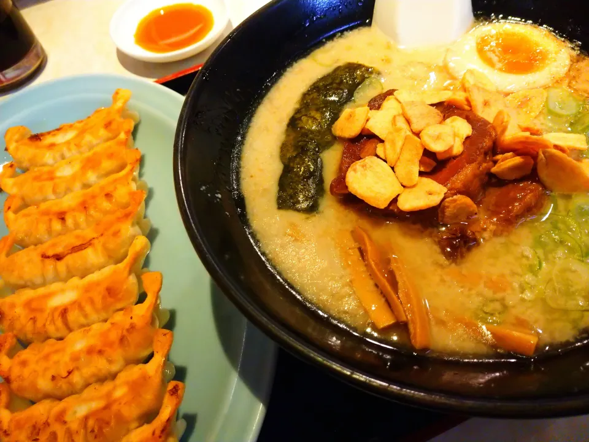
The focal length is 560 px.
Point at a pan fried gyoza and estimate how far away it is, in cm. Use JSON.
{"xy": [69, 209], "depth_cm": 27.3}
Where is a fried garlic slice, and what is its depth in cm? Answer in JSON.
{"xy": [373, 182], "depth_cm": 22.5}
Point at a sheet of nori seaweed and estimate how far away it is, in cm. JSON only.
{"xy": [315, 136], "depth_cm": 25.8}
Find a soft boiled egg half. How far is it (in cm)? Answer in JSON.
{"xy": [510, 55], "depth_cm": 28.4}
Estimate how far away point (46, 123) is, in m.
0.330
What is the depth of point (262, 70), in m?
0.277
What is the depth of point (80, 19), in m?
0.414
